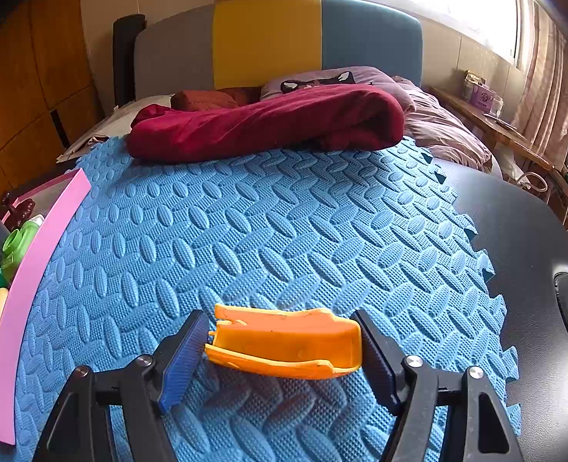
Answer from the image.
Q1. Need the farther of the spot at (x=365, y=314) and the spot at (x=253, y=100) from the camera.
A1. The spot at (x=253, y=100)

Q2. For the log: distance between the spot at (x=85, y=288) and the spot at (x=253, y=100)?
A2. 0.709 meters

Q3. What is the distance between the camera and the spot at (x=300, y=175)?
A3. 0.210 meters

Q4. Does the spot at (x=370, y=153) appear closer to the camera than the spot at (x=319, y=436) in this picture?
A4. No

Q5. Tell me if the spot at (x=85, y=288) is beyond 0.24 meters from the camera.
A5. No

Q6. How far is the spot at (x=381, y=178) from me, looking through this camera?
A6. 0.213 meters

